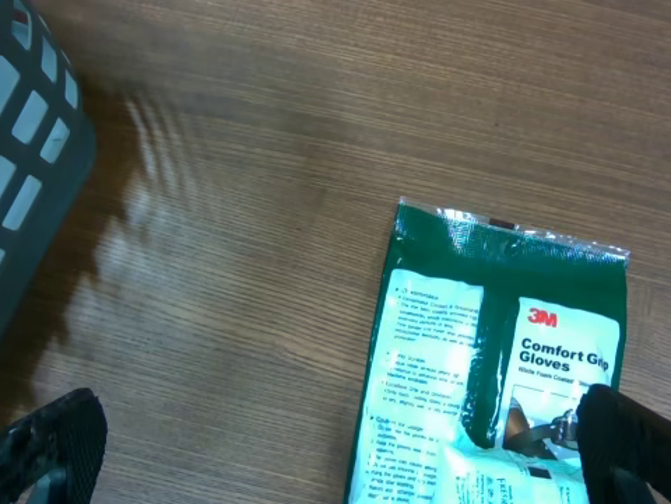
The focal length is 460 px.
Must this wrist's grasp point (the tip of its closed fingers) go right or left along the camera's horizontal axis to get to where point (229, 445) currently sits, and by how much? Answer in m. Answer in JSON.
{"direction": "left", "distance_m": 0.058}

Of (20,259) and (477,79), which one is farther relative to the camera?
(477,79)

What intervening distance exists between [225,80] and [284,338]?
171 millimetres

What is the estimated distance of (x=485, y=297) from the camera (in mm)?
248

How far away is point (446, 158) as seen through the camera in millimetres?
286

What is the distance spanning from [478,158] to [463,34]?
92mm

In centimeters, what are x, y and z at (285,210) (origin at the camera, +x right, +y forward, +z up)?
(-3.0, 27.6, 2.5)

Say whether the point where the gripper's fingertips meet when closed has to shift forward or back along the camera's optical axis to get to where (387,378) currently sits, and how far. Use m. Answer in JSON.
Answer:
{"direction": "forward", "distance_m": 0.144}

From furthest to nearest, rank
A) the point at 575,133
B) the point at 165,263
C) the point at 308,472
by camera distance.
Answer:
the point at 575,133, the point at 165,263, the point at 308,472

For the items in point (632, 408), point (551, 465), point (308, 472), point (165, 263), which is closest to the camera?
point (632, 408)

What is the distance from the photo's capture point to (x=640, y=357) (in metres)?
0.257

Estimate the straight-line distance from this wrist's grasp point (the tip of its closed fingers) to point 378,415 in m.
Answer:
0.150

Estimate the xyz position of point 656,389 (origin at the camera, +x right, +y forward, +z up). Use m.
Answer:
(0.182, 0.252, -0.078)

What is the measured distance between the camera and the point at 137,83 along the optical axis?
296 millimetres

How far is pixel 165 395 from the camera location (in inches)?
9.89

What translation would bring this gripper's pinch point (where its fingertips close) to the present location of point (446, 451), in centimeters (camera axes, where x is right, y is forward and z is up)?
(5.6, 13.2, -6.7)

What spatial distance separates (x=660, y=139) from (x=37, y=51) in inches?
14.15

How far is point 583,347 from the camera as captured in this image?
0.789 feet

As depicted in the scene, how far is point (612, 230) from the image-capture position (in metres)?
0.275

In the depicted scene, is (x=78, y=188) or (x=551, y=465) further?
(x=78, y=188)

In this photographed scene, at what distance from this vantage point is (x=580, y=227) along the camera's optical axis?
0.903 feet

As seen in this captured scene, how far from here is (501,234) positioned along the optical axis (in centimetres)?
26.7

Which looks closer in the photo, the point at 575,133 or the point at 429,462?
the point at 429,462

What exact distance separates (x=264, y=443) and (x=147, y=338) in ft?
0.290

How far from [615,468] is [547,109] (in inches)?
10.53

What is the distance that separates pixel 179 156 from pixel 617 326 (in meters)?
0.275

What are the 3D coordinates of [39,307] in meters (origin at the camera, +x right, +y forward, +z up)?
(-0.170, 0.262, -0.032)
